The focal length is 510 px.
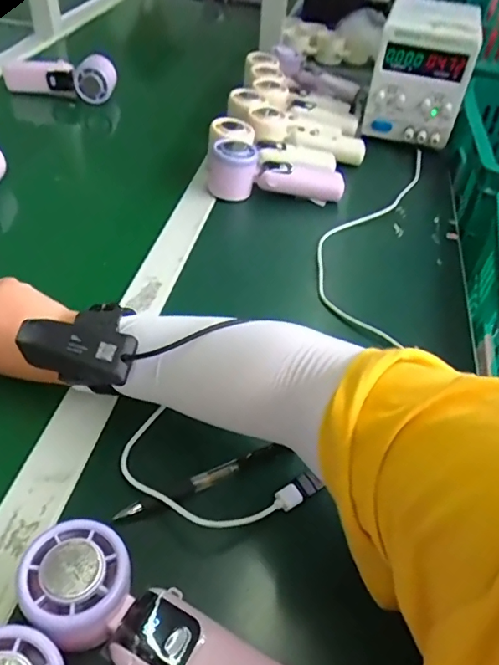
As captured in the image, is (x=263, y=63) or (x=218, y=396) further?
(x=263, y=63)

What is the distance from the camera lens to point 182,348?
33.3 centimetres

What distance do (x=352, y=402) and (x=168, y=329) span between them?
0.151 meters

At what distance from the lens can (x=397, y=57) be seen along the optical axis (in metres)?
0.743

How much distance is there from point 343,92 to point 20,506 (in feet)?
2.837

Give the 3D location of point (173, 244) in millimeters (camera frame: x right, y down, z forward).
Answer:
(-83, -95, 568)

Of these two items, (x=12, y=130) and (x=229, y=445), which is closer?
(x=229, y=445)

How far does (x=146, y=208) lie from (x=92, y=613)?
0.944 meters

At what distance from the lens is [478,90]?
1124 mm

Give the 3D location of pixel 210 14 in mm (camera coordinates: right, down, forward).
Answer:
(-109, -887, 1498)

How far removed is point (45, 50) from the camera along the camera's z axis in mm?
1013

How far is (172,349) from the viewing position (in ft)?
1.095

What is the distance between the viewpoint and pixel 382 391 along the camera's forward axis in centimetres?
24.7

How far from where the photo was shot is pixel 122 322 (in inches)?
14.50

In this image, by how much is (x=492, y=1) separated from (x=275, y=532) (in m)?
1.146

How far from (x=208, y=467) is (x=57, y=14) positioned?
1.064 meters

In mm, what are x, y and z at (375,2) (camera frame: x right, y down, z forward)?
(282, -737, 1194)

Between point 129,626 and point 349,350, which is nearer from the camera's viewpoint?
point 129,626

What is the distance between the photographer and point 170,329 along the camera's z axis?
13.70 inches

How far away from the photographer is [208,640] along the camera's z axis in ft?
0.869

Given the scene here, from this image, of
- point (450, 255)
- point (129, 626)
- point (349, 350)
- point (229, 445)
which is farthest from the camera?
point (450, 255)

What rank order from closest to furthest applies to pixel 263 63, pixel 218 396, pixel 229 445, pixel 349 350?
pixel 349 350 < pixel 218 396 < pixel 229 445 < pixel 263 63

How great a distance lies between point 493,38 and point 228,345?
3.705ft
